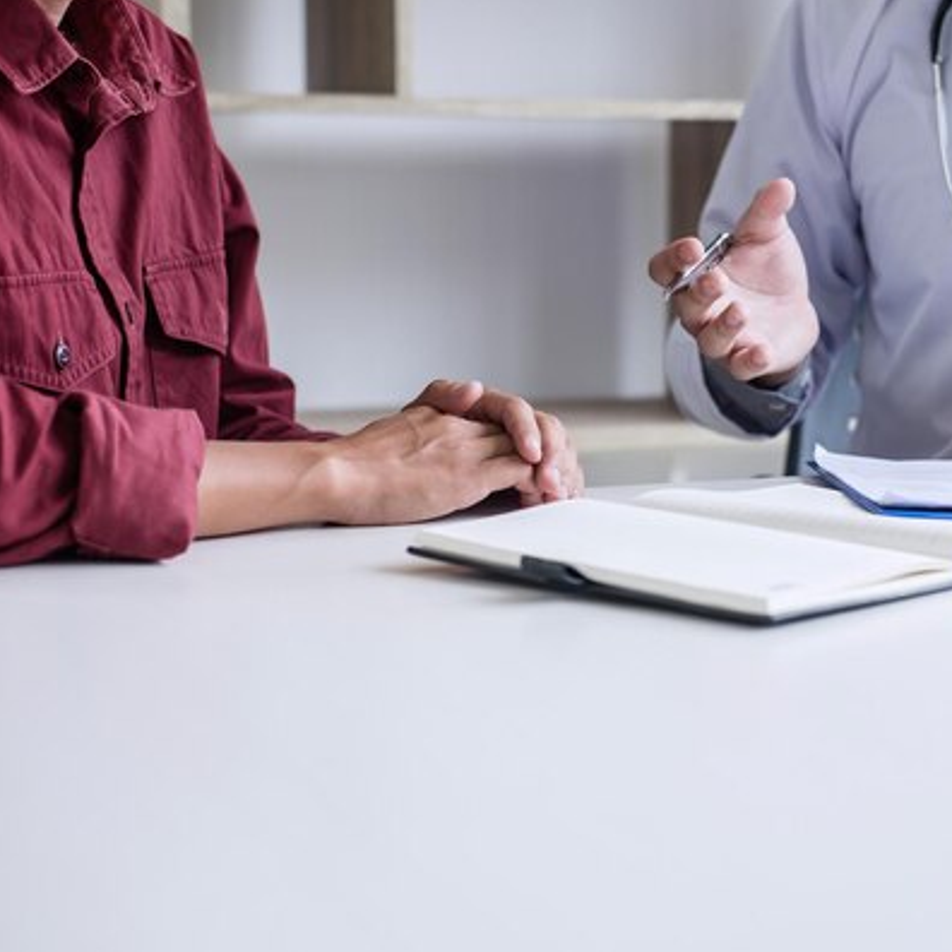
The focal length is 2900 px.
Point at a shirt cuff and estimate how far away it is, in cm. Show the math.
Pixel: (138, 482)
Endpoints: (128, 556), (145, 407)
Apparent size = √((145 − 128)² + (556 − 407)²) = 150 px
Physical size ≈ 7.4 cm
Distance = focal length × physical size / apparent size = 2900 × 7.4 / 150 = 143.1 cm
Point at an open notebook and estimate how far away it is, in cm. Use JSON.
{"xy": [746, 551], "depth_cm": 140.9}
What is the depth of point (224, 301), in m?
1.739
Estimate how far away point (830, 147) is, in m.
2.048
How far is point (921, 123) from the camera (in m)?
1.973
